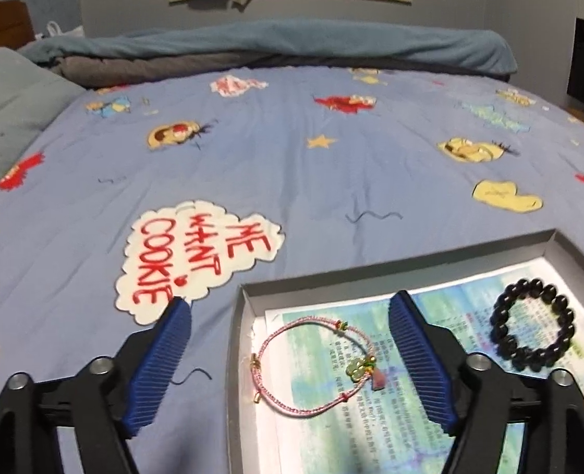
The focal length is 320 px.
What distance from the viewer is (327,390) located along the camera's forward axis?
0.184m

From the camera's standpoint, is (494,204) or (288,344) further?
(494,204)

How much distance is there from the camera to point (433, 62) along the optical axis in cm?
89.5

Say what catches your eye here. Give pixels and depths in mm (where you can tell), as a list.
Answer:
- pink cord bracelet (270, 399)
- rolled blanket (291, 45): 880 mm
- blue cartoon-print bedsheet (291, 165): 412 mm
- shallow grey box (401, 272): 228 mm

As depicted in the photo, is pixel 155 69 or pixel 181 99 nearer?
pixel 181 99

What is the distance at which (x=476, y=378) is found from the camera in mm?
67

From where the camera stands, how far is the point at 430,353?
80 mm

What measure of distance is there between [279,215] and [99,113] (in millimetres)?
567

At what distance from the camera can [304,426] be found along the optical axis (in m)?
0.167

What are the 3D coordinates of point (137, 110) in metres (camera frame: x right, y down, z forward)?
(-0.341, -0.276, 0.611)

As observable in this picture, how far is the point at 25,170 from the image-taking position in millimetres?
397

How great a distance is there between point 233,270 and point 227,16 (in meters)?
2.065

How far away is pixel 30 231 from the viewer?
0.960 feet

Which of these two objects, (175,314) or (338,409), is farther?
(338,409)

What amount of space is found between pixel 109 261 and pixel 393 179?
1.076 ft

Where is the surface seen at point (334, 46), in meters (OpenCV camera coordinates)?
(0.137, -0.605, 0.890)

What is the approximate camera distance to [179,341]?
10.1 cm

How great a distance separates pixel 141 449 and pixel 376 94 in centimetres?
74.7
